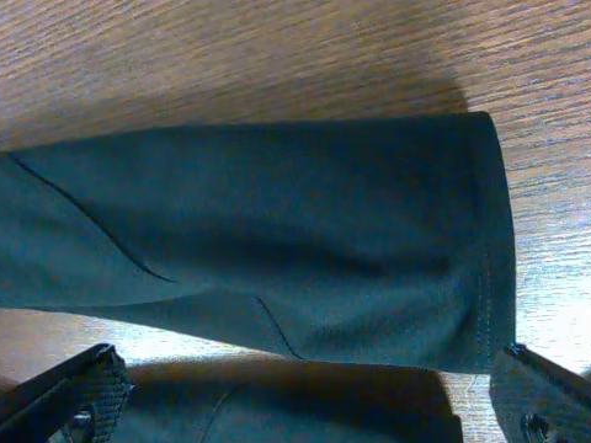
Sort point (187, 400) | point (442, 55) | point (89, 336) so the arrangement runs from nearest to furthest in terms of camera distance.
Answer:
point (442, 55) → point (187, 400) → point (89, 336)

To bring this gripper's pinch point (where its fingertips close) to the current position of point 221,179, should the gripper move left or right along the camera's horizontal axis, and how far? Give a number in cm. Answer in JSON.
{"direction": "left", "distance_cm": 2.9}

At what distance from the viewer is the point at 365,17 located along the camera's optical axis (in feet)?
0.417

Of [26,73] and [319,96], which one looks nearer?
[319,96]

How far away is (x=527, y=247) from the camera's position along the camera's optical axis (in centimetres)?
12.8

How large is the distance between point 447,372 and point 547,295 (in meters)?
0.044

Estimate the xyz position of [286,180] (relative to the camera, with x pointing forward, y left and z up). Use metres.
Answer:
(0.135, 0.003, 0.014)

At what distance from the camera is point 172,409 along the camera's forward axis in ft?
0.616

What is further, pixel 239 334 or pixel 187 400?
pixel 187 400

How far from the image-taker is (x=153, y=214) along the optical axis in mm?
157

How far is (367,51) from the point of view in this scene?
0.130m

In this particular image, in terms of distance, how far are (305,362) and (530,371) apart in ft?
0.317

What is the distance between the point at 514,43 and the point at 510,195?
0.150 ft

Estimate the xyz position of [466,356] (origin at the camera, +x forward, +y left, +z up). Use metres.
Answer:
(0.131, -0.057, -0.045)

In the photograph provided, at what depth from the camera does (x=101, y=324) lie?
200 mm

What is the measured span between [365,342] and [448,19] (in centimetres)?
10.9

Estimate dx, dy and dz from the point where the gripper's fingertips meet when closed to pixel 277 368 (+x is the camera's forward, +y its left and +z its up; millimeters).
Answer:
(73, 10, -27)

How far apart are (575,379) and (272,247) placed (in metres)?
0.094

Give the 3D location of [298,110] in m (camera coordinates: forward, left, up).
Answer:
(0.142, -0.001, 0.040)

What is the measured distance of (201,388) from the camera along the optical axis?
7.24 inches

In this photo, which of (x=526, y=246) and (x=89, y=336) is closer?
(x=526, y=246)

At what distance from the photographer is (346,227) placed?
13.2cm

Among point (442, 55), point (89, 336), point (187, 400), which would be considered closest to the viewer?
point (442, 55)

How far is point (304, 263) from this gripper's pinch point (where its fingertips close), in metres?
0.047

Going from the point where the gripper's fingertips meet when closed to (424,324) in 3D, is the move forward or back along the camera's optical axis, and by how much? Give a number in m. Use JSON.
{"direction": "forward", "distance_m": 0.035}

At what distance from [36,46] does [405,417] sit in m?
0.216

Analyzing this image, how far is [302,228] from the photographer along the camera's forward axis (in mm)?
137
